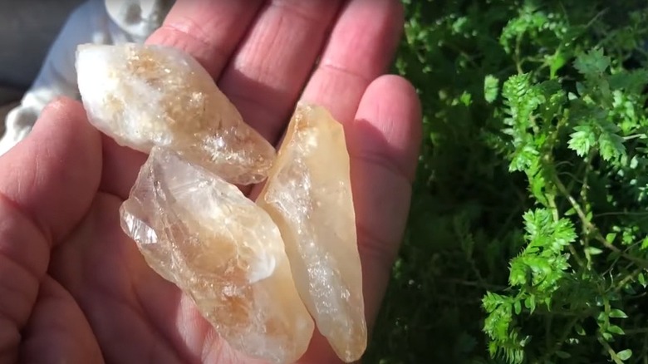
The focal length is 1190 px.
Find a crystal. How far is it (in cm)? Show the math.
Location: (319, 224)
Edge pixels: (299, 105), (344, 359)
Apparent size = sqrt((344 - 299)^2 + (359 - 105)^2) = 258 px
Physical size: about 6.1 cm
Depth = focal length * physical size / apparent size = 1190 * 6.1 / 258 = 28.1 cm
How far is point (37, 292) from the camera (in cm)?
26.6
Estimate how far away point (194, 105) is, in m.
0.296
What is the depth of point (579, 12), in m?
0.332
